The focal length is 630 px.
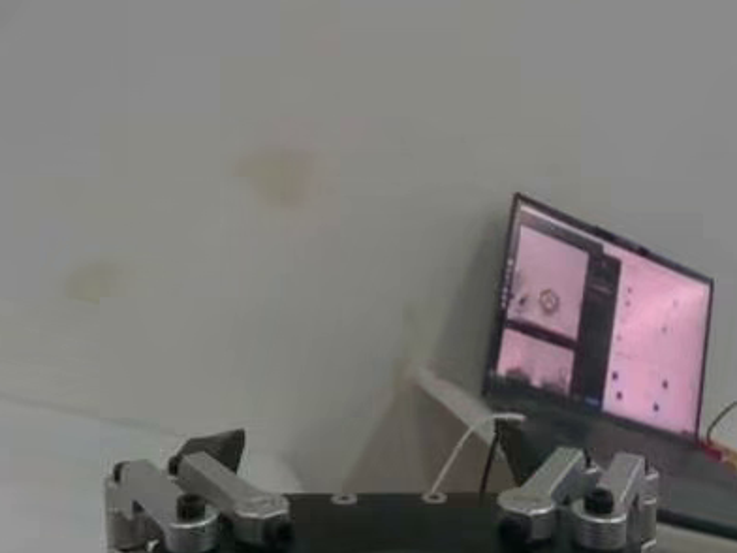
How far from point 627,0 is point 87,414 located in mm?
841

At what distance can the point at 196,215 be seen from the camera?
0.681m

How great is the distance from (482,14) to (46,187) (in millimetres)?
539

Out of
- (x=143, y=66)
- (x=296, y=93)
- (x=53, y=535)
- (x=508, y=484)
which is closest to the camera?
(x=53, y=535)

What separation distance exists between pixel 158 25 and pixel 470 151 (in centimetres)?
38.9

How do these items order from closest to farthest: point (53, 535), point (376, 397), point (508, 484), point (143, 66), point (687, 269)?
point (53, 535), point (508, 484), point (143, 66), point (376, 397), point (687, 269)

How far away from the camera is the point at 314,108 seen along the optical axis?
2.337 feet

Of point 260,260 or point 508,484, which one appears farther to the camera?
point 260,260

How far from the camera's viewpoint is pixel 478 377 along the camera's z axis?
2.735 feet

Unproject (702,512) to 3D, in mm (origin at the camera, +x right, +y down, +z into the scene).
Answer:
(283, 201, 533)

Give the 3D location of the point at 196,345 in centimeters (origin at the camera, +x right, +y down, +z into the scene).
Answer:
(-19.6, 7.8, 69.9)

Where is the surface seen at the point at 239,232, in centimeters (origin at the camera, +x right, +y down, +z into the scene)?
(-14.6, -5.0, 70.0)

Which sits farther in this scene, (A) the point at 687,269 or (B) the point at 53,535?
(A) the point at 687,269

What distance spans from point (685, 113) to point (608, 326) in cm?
33.3

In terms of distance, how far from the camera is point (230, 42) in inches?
26.36

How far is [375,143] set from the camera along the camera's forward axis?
0.743m

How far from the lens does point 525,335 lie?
754 mm

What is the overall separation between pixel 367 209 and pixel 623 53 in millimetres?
415

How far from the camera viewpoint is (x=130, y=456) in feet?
1.989

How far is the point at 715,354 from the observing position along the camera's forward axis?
38.53 inches

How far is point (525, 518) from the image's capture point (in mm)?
151

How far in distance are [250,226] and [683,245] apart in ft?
2.085
